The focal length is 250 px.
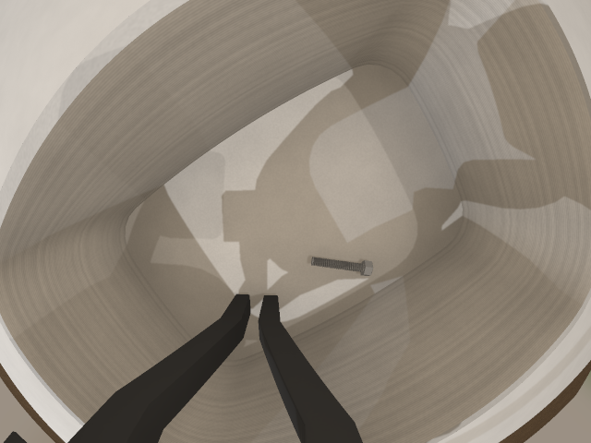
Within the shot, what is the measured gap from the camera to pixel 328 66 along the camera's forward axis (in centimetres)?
7.5

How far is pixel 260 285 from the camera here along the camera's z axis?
109mm

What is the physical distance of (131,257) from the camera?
0.345 ft

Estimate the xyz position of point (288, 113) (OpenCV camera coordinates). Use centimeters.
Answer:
(-0.3, -4.4, 9.5)

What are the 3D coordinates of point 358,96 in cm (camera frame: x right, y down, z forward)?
(2.7, -5.3, 9.4)

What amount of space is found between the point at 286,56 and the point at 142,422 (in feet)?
0.315

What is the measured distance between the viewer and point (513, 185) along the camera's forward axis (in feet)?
0.206

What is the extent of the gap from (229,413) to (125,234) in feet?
0.317

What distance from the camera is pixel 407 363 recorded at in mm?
65

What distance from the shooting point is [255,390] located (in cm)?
8.9

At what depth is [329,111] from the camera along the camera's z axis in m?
0.095

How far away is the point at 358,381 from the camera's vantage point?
0.070 meters
